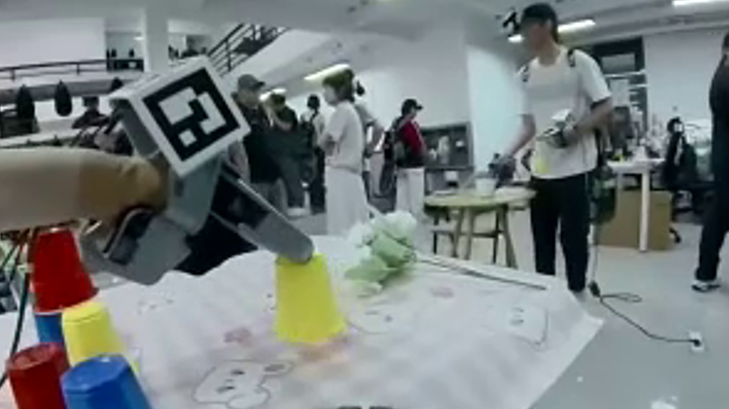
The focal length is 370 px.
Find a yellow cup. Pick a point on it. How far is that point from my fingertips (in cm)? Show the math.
Where the fingertips would meet: at (341, 402), depth ≈ 10.7 cm
Yellow cup: at (311, 316), depth ≈ 32.8 cm
Ahead = object depth − fingertip depth = 32.8 − 10.7 = 22.1 cm
Right of the fingertips ≈ -4.1 cm
Down from the fingertips ≈ 2.8 cm
Total distance = √(ahead² + right² + down²) = √(22.1² + (-4.1)² + 2.8²) = 22.7 cm
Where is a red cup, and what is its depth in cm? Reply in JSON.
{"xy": [40, 365], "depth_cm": 21.3}
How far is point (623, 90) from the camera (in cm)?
446.7
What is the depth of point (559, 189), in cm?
185.0
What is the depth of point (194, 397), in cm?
29.9
